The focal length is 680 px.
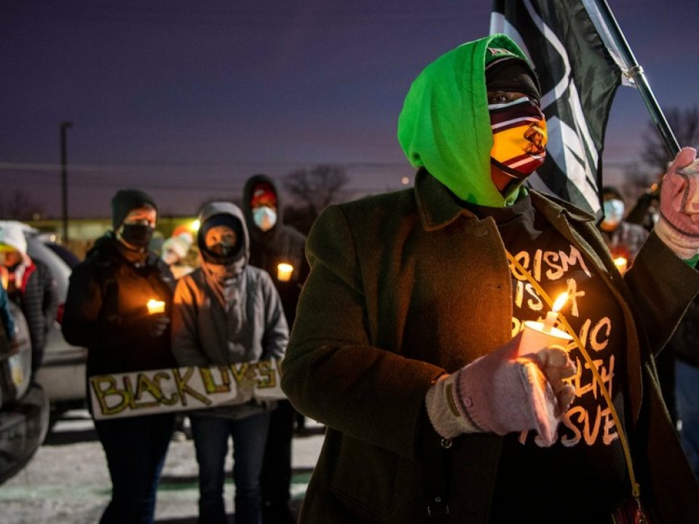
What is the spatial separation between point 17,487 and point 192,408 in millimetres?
2469

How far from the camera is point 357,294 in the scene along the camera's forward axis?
1567mm

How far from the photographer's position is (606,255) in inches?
73.4

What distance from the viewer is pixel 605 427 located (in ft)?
5.45

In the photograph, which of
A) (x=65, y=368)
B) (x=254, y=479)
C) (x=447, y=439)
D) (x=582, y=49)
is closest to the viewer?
(x=447, y=439)

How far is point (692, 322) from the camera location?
531 centimetres

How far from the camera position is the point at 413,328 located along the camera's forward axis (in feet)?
5.07

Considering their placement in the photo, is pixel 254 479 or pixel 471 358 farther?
pixel 254 479

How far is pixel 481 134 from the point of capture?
1575 millimetres

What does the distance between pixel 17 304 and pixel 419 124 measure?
5.17 metres

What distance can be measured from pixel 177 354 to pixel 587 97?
8.66 feet

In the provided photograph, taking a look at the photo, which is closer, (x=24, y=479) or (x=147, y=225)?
(x=147, y=225)

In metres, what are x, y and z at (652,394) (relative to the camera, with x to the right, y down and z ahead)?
(0.77, 0.34, 1.75)

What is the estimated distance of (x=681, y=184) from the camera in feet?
5.70

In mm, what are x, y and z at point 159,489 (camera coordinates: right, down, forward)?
(-1502, 1802, 5303)

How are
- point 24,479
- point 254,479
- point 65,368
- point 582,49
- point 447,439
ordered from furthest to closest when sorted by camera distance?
1. point 65,368
2. point 24,479
3. point 254,479
4. point 582,49
5. point 447,439

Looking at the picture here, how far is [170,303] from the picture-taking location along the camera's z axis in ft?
13.4

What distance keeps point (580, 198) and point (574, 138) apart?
9.3 inches

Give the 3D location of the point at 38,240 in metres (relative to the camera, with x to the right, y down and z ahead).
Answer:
(-3.21, -0.22, 6.88)

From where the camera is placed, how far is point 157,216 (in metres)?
4.50

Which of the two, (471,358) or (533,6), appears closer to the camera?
(471,358)

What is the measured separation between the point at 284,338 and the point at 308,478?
5.54 ft

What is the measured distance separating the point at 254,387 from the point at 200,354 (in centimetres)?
40
